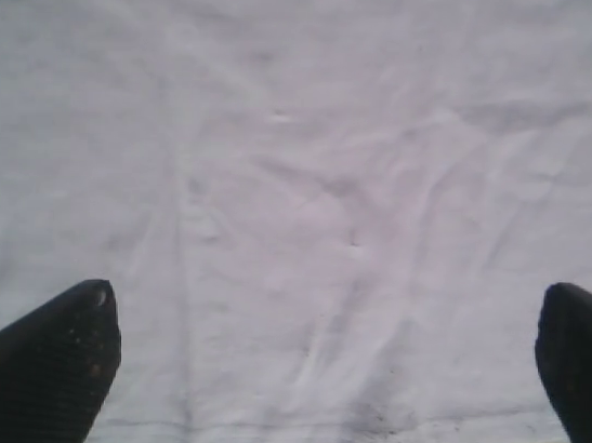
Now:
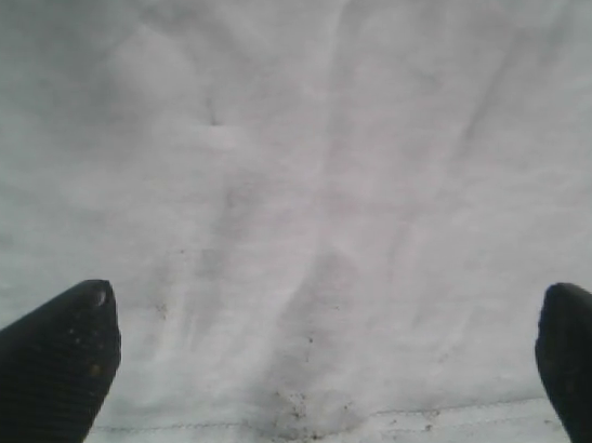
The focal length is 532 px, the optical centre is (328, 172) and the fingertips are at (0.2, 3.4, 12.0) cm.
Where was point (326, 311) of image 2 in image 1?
[403, 354]
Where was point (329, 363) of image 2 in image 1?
[402, 386]
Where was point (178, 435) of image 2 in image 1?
[303, 432]
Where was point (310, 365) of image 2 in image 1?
[390, 387]
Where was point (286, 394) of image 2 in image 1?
[374, 406]
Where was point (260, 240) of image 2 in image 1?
[369, 310]
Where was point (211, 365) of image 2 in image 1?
[330, 386]
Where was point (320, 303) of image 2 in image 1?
[400, 349]
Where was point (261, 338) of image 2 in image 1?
[362, 370]
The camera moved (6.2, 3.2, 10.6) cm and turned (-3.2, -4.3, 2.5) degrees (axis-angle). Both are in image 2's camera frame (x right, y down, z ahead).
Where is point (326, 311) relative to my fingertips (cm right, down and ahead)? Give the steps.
Match in image 1: (403, 354)
Lens distortion: small
With the camera's turn undone = (403, 354) rotated by (3.2, 4.3, -2.5) degrees = (450, 319)
Parallax in x = 450 - 326 = 124 px
Pixels from centre = 450 - 328 = 122 px
Depth = (focal length · move right - pixels from centre · move ahead) / parallax = (532 · 6.2 - 122 · 10.6) / 124 = (3298.4 - 1293.2) / 124 = 2005.2 / 124 = 16.2 cm
Right of the camera = (x - centre x) · depth / focal length = (326 - 328) · 16.2 / 532 = -0.1 cm
Down from the camera = (y - centre y) · depth / focal length = (311 - 172) · 16.2 / 532 = 4.2 cm
Offset = (right, down, depth) - fingertips = (-0.1, 4.2, 16.2) - (0.2, 3.4, 12.0) = (-0.3, 0.8, 4.2) cm
If I closed now, would that point be between the fingertips? no
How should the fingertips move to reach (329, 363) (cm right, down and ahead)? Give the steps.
Match in image 1: (402, 386)
Lens distortion: small
With the camera's turn undone = (402, 386) rotated by (3.2, 4.3, -2.5) degrees = (450, 351)
Parallax in x = 450 - 329 = 121 px
Pixels from centre = 450 - 328 = 122 px
Depth = (focal length · move right - pixels from centre · move ahead) / parallax = (532 · 6.2 - 122 · 10.6) / 121 = (3298.4 - 1293.2) / 121 = 2005.2 / 121 = 16.6 cm
Right of the camera = (x - centre x) · depth / focal length = (329 - 328) · 16.6 / 532 = 0.0 cm
Down from the camera = (y - centre y) · depth / focal length = (363 - 172) · 16.6 / 532 = 6.0 cm
Offset = (right, down, depth) - fingertips = (0.0, 6.0, 16.6) - (0.2, 3.4, 12.0) = (-0.2, 2.6, 4.6) cm
If I closed now, would that point be between the fingertips? no
